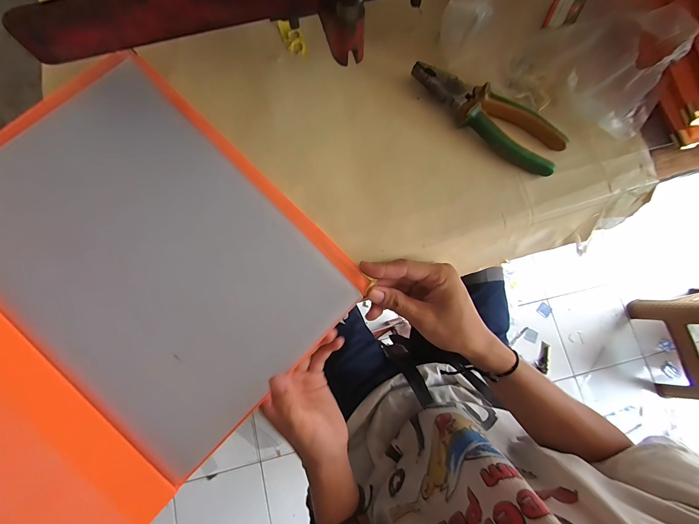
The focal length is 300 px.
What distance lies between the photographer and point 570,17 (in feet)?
1.050

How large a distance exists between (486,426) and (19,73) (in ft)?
2.245

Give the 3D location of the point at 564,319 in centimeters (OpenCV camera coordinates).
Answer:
(84.0, 22.3, 117.9)

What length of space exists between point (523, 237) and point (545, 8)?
253mm

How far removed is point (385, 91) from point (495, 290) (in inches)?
14.95

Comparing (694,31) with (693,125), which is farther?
(693,125)

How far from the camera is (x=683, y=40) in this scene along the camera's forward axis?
10.06 inches

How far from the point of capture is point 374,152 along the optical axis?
31.1cm

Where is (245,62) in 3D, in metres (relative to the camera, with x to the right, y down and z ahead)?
(-0.113, -0.218, 0.327)

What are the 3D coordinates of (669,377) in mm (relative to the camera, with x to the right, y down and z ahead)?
(1263, 454, 1189)

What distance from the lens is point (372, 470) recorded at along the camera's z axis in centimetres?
40.1

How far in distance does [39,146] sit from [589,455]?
61.1cm

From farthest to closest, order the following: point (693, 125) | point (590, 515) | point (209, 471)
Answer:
point (209, 471)
point (693, 125)
point (590, 515)

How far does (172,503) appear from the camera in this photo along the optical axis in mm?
997

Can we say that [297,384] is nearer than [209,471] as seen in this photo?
Yes

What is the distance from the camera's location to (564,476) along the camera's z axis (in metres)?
0.258

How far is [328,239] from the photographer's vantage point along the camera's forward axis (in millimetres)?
285

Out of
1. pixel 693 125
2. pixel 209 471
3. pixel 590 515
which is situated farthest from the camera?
pixel 209 471

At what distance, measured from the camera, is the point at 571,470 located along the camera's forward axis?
0.258 m

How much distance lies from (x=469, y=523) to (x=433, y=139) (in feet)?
1.122

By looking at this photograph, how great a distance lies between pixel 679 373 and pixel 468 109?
1.557m

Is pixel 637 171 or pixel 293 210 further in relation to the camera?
pixel 637 171

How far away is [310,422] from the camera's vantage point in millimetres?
264
